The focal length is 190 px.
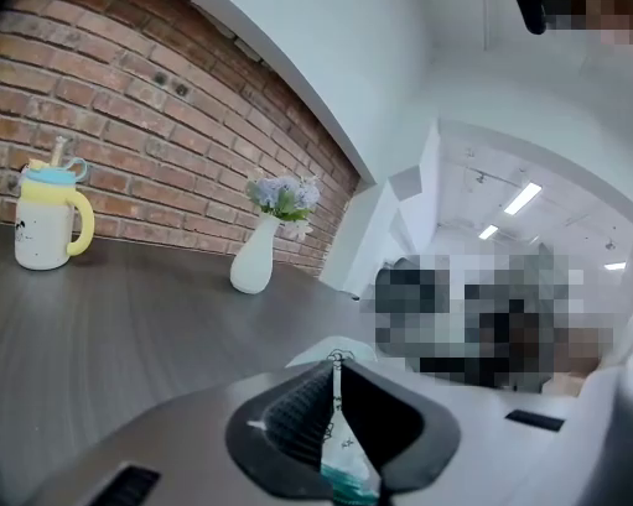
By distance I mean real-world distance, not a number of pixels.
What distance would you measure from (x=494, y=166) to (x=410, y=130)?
7.858 ft

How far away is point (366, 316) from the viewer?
62.9 cm

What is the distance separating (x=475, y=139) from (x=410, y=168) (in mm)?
693

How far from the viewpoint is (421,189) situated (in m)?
1.304

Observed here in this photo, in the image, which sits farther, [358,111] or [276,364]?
[358,111]

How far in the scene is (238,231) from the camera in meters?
0.711

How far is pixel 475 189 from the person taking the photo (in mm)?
2889

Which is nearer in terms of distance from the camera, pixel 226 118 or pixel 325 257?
pixel 226 118

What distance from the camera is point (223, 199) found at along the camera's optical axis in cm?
61.9

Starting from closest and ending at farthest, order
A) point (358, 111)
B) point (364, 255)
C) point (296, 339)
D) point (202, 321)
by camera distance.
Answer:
point (202, 321) → point (296, 339) → point (358, 111) → point (364, 255)

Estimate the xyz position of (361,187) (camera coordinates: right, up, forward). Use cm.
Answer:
(29.5, 45.0, 122.4)

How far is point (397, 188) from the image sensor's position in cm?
126.9

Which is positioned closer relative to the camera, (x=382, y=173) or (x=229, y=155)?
(x=229, y=155)

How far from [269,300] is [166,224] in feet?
1.295

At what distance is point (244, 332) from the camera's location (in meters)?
0.300

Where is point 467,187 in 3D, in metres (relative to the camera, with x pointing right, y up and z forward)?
(2.944, 1.382, 2.980)

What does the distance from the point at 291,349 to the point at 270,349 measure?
4.0cm

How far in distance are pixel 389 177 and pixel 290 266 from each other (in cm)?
84.8

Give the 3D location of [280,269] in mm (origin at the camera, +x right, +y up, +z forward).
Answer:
(-158, -70, 818)

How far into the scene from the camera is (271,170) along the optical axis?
72.5cm

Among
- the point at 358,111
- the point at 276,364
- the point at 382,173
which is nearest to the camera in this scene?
the point at 276,364

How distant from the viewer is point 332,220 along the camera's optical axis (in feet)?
3.878

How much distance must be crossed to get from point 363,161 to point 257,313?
36.79 inches
